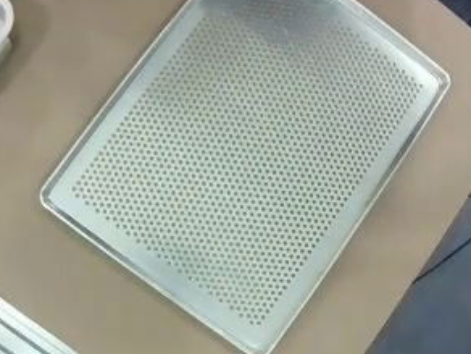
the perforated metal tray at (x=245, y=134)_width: 30.9 cm
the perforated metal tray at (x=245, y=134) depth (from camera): 64.4 cm
